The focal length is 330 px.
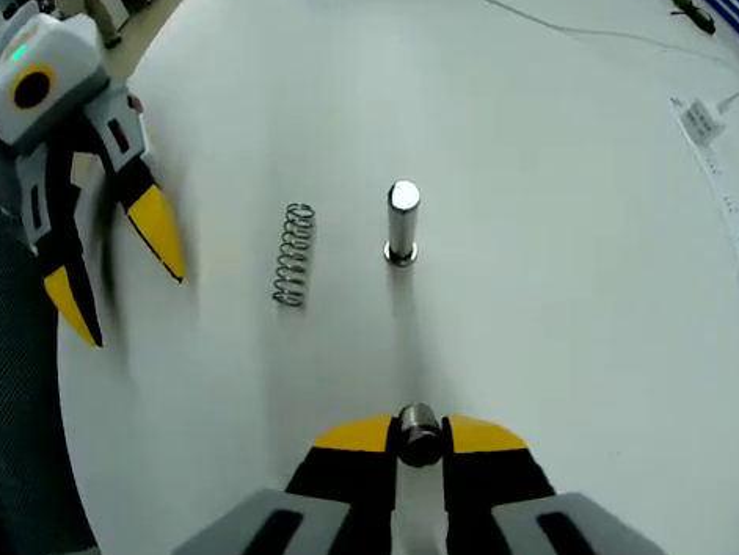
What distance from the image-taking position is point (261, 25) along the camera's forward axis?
247mm

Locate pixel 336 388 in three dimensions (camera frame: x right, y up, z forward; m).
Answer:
(-0.017, -0.053, 0.152)

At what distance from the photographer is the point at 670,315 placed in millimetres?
145

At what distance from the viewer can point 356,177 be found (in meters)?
0.18

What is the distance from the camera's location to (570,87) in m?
0.20

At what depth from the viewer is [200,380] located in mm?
157

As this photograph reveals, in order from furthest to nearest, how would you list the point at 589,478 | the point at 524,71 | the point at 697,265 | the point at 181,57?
1. the point at 181,57
2. the point at 524,71
3. the point at 697,265
4. the point at 589,478

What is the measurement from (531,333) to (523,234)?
0.06 m

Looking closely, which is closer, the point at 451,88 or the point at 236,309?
the point at 236,309

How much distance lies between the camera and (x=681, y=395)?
0.423 feet

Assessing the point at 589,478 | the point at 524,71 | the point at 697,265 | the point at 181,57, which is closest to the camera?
the point at 589,478

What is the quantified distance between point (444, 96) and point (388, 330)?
0.16 meters

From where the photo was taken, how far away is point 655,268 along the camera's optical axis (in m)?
0.15

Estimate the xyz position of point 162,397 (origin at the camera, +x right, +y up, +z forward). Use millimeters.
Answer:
(-122, -69, 156)

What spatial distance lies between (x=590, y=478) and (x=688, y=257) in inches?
6.64

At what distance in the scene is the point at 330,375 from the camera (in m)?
0.15

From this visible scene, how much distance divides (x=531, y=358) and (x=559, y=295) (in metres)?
0.04

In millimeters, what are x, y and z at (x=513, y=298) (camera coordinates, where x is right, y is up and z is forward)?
(73, -11, 158)

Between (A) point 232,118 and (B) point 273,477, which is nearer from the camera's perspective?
(B) point 273,477

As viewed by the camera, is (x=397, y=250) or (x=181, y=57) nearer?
(x=397, y=250)

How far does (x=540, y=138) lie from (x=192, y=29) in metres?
0.40

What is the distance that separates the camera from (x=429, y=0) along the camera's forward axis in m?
0.24

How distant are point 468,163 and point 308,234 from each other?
0.10 m
